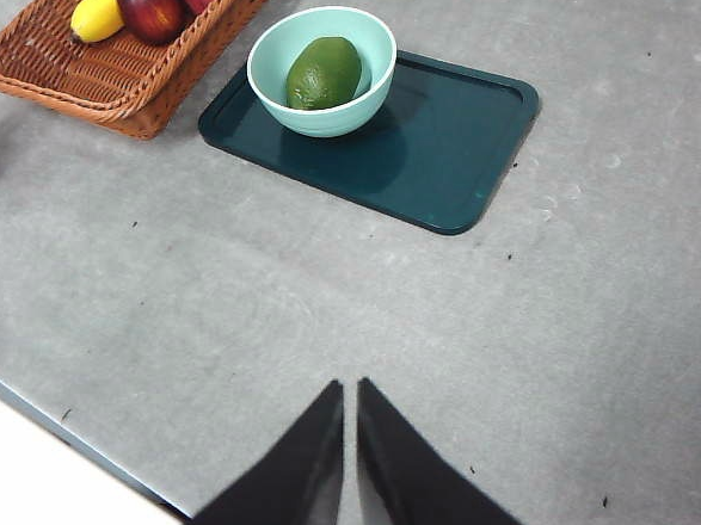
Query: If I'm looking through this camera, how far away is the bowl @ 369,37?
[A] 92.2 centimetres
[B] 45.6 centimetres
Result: B
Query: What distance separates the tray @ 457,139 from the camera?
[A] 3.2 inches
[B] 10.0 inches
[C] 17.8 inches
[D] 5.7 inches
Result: C
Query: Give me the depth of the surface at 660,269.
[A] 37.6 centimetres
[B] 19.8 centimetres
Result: A
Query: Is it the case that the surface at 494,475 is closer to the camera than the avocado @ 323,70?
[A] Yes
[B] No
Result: A
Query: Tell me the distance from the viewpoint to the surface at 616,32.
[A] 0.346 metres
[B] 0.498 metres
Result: B
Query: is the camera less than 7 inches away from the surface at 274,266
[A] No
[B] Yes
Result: A
